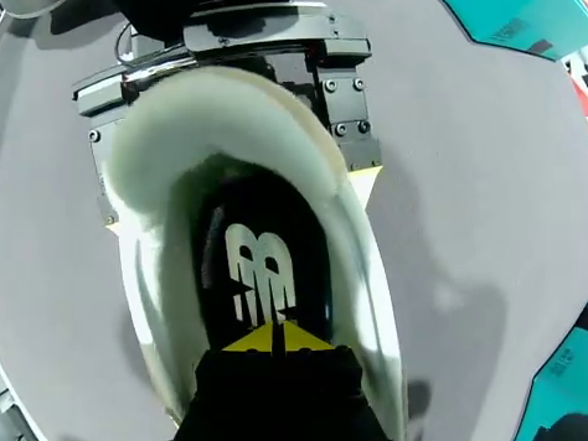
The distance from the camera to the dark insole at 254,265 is 0.110 meters.
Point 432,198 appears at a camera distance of 0.165 meters.
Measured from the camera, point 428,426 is 0.162 meters away.
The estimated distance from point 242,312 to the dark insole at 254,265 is 0.023 meters.
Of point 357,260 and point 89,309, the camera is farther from point 89,309.
